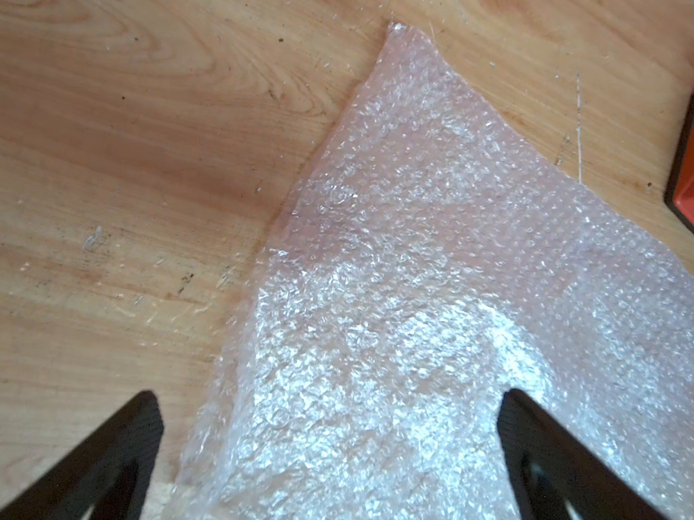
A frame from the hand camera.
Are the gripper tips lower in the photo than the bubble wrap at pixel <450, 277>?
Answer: Yes.
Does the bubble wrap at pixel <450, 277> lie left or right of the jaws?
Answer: Right.
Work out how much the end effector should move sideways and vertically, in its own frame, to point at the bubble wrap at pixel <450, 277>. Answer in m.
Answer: Right: 0.089 m, down: 0.059 m.
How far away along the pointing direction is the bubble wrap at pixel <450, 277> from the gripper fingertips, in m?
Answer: About 0.135 m.
